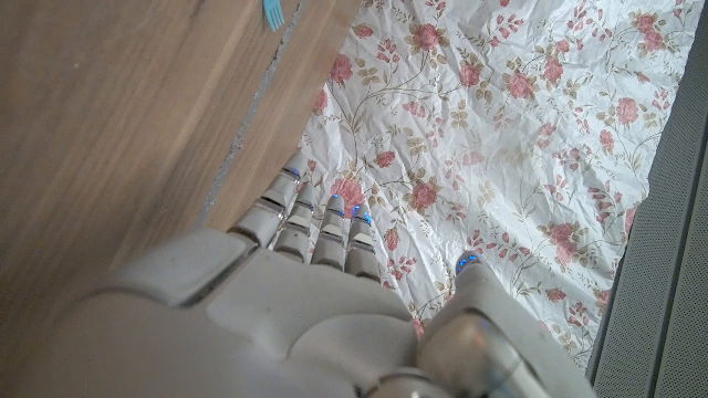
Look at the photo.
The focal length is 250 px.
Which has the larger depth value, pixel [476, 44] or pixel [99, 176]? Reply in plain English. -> Of the two, pixel [476, 44] and pixel [99, 176], the farther is pixel [476, 44].
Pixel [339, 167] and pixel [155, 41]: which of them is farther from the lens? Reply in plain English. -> Comparing pixel [155, 41] and pixel [339, 167], the more distant object is pixel [339, 167].
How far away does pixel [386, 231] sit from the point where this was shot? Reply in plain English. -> In this image, the depth of pixel [386, 231] is roughly 54.5 cm.
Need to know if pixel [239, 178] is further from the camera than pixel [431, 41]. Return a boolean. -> false
